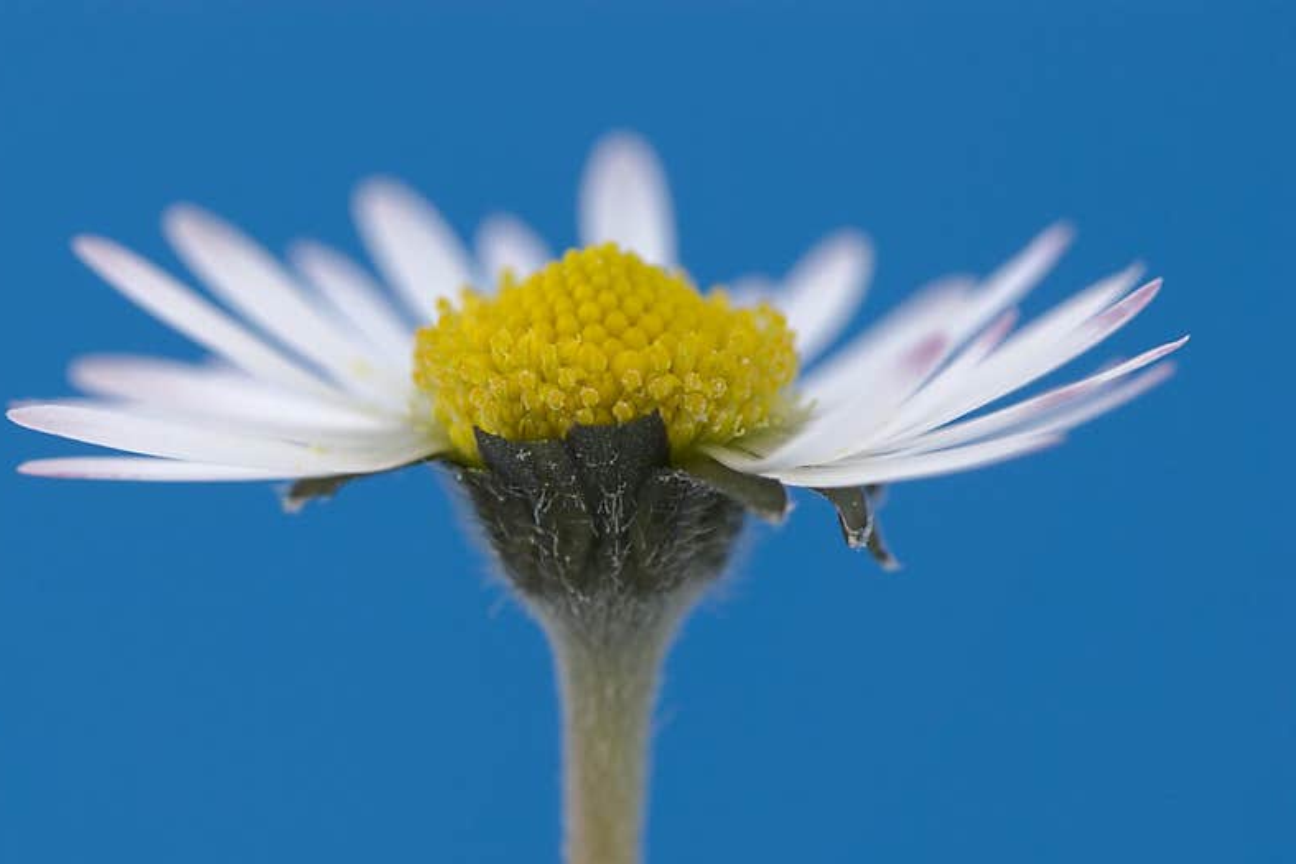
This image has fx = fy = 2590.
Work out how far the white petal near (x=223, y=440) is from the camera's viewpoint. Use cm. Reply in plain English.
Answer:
I'd estimate 5.0 cm.
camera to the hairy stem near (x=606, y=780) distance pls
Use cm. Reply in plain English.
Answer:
Estimated at 5.2 cm.
